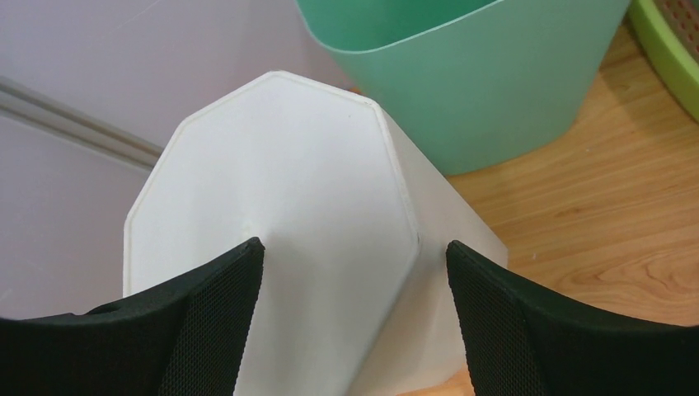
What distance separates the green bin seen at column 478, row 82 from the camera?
Roughly 233 mm from the viewpoint.
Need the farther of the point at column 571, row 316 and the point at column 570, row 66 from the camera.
The point at column 570, row 66 is the farther one.
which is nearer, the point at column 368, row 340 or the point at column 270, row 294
The point at column 368, row 340 is nearer.
